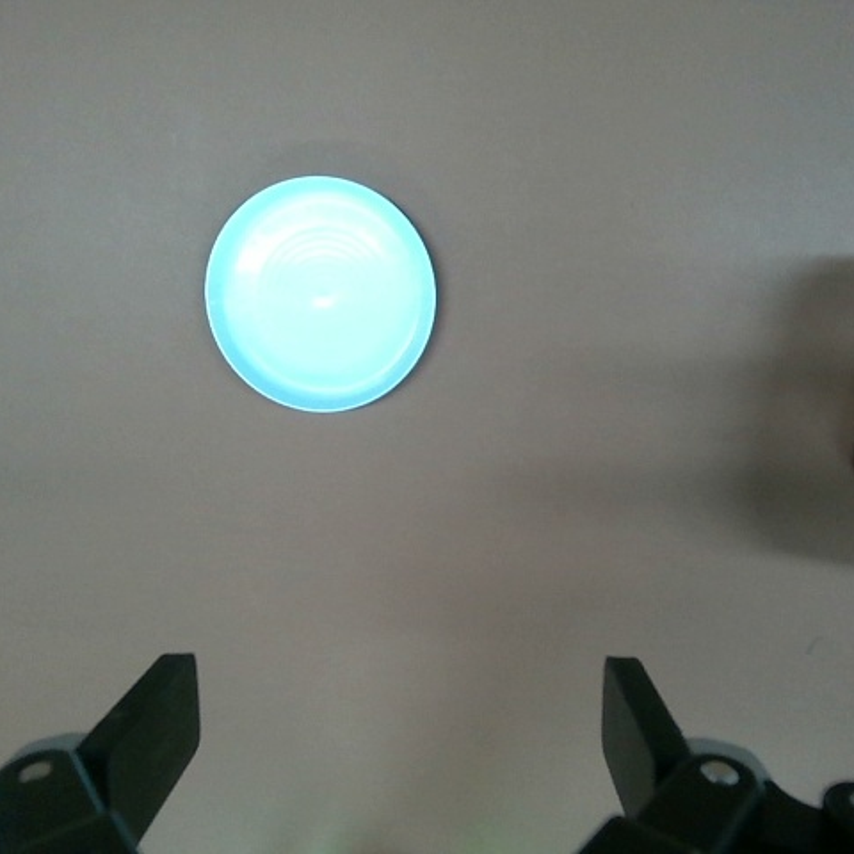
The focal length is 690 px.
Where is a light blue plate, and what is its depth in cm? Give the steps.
Position in the image: (321, 294)
Edges: (237, 210), (403, 376)
Size in the image = sqrt((403 - 237)^2 + (376 - 210)^2) = 235 px
Real size ≈ 18.5 cm
Depth = focal length * real size / size in the image = 690 * 18.5 / 235 = 54.3 cm
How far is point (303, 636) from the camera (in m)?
0.629
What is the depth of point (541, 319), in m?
0.565
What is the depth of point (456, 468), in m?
0.593
